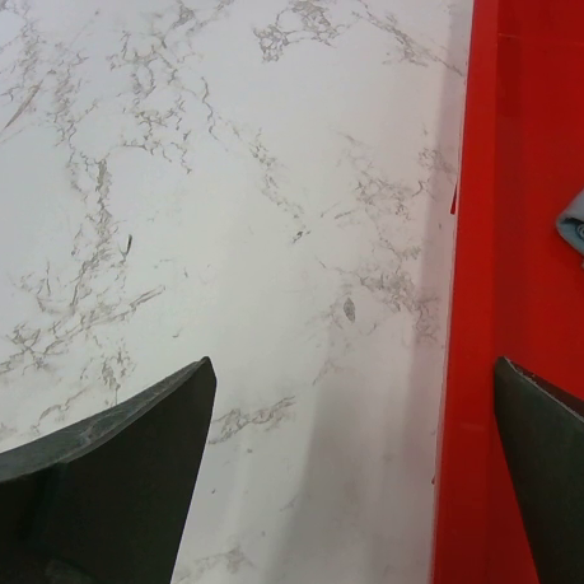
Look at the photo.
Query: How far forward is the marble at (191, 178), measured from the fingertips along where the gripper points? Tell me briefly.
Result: 0.170 m ahead.
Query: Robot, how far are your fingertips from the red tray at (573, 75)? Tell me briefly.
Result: 0.319 m from the fingertips.
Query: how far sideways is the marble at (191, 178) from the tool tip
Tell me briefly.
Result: Best guess: 0.096 m left.
